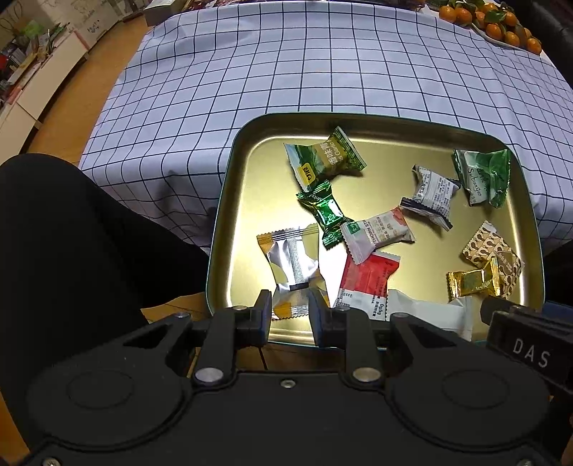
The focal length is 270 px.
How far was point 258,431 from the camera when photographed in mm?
43

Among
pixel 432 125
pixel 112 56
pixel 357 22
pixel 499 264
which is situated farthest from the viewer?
pixel 112 56

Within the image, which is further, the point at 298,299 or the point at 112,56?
the point at 112,56

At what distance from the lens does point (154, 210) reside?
34.6 centimetres

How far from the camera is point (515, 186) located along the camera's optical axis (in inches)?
8.09

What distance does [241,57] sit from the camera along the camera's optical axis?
35.6 centimetres

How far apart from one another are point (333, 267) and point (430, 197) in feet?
0.341

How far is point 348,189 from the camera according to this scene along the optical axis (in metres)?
0.241

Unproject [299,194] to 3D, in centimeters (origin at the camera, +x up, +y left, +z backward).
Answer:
(3.6, -0.9, -23.8)

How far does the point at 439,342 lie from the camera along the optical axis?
0.073m

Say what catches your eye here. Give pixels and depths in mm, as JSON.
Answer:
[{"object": "gold metal tray", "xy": [229, 200], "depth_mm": 235}]

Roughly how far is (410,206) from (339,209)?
63 mm

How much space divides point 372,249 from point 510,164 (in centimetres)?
19.3

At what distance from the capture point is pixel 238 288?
22.5 centimetres

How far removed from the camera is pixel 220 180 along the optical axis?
0.282 metres

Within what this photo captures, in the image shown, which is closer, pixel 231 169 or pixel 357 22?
pixel 231 169

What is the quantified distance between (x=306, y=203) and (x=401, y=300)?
0.377 feet

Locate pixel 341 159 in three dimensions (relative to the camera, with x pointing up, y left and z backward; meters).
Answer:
(0.066, -0.046, -0.227)
